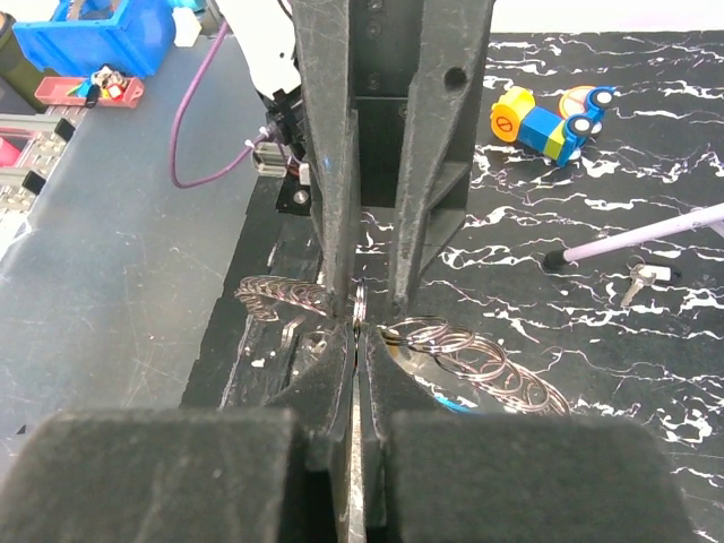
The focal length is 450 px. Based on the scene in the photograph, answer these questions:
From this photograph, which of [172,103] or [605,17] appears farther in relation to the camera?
[172,103]

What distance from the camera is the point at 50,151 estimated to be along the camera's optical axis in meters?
0.747

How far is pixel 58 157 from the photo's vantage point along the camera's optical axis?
2.433 ft

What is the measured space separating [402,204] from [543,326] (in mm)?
389

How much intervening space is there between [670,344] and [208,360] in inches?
20.10

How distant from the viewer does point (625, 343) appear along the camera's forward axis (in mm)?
458

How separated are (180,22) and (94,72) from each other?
0.175 m

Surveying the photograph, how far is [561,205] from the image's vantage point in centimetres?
53.3

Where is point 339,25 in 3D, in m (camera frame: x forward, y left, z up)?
(0.151, 0.008, 0.086)

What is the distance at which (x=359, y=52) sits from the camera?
16.8 centimetres

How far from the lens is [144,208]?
65.7 centimetres

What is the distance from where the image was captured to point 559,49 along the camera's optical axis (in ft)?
2.063

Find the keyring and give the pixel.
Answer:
(359, 303)

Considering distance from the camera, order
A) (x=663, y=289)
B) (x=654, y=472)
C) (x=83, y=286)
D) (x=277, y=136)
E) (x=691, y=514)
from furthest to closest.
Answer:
(x=83, y=286) > (x=277, y=136) > (x=663, y=289) > (x=691, y=514) > (x=654, y=472)

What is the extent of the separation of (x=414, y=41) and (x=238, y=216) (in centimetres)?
49.4

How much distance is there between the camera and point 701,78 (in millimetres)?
565

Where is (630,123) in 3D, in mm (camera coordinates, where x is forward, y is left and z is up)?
(559, -341, 194)

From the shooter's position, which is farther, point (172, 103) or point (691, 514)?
point (172, 103)
